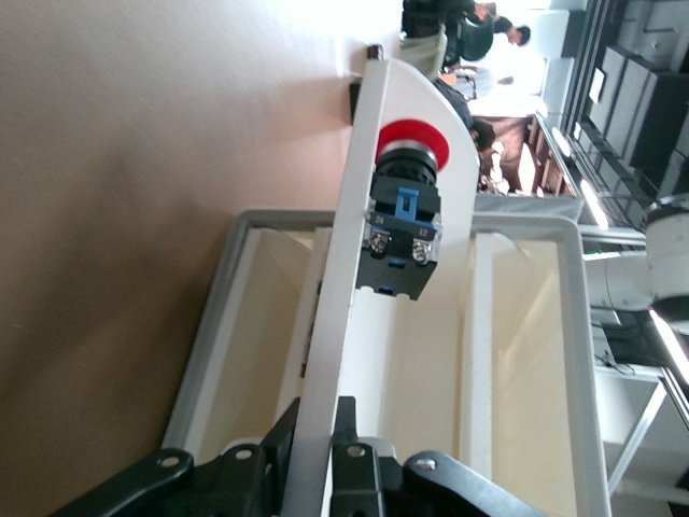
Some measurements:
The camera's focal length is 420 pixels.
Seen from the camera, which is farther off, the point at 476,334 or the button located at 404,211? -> The point at 476,334.
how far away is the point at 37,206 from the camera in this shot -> 19.5 cm.
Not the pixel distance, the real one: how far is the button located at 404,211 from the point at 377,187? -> 1.6 cm.
